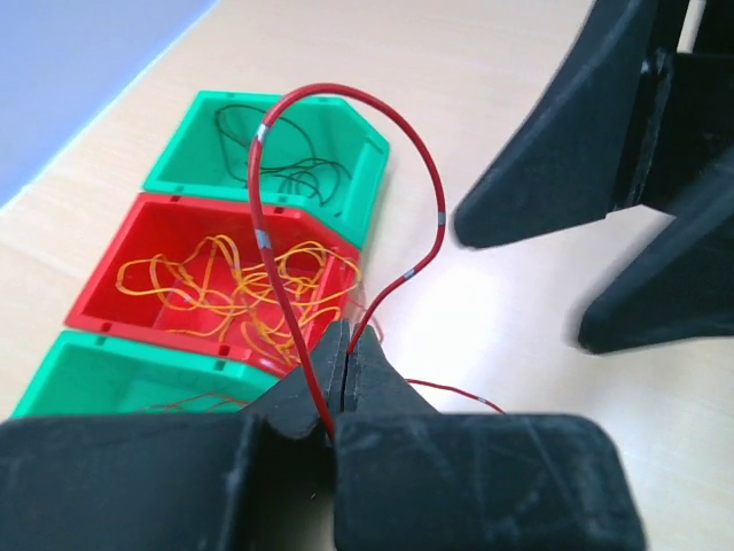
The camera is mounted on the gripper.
**Compute the depth of the spot at column 711, row 525 in camera coordinates.**
Its depth is about 27.4cm.

**Checking: how far is the spot at column 478, row 117 from my camera right now?**
46.4cm.

**Compute the depth difference, the red plastic bin at column 104, row 303 minus the spot at column 75, row 464.**
Depth difference is 29.3cm.

**Please tell me the depth of the spot at column 92, row 321 as seen from the camera.**
That's 30.2cm.

**I want to know how far the spot at column 9, row 148 is from the red plastic bin at column 104, row 303.**
Looks like 28.8cm.

**Please report the distance between the lens and the spot at column 9, row 148.**
It's about 47.2cm away.

**Which is at less depth: the spot at column 330, row 22 or the spot at column 313, row 222?**
The spot at column 313, row 222 is the nearer one.

